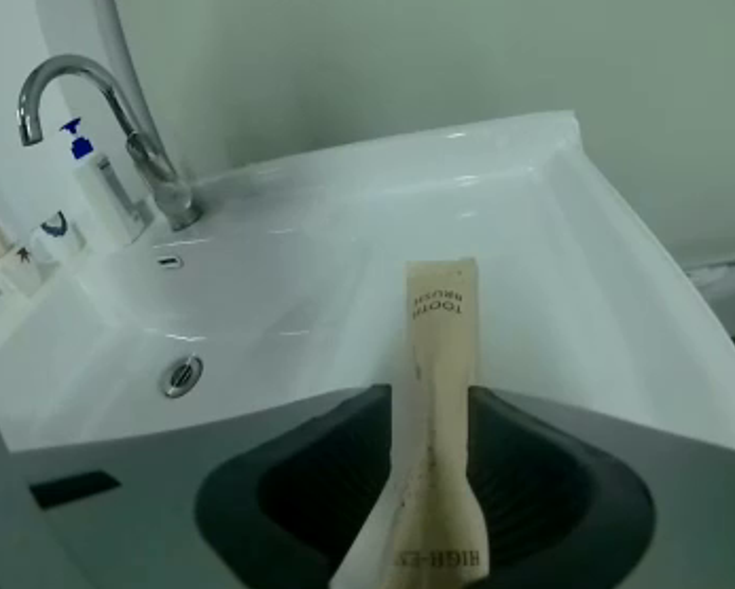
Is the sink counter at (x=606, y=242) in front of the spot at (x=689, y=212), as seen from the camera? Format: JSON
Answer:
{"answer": true}
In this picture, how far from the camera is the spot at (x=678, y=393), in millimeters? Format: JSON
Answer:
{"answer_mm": 102}
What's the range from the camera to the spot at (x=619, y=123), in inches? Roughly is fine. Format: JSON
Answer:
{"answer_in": 13}
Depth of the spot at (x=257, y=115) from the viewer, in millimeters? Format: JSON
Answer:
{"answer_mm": 493}
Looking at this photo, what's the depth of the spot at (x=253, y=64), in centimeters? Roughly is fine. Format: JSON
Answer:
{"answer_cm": 43}
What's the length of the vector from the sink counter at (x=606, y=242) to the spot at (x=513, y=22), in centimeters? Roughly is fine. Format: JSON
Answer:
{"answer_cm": 34}
